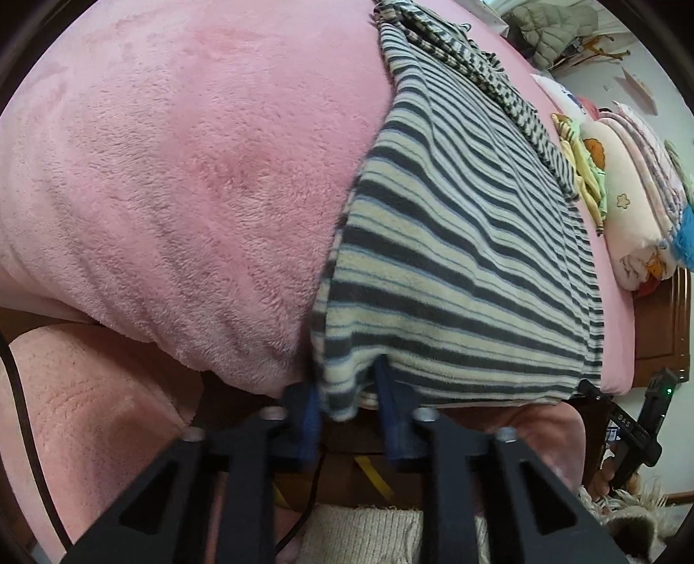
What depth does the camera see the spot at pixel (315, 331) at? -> 90 mm
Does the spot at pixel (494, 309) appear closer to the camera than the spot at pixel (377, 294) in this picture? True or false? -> false
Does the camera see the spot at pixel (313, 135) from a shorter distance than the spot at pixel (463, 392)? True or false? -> true
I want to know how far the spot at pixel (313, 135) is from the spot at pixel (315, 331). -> 78 mm
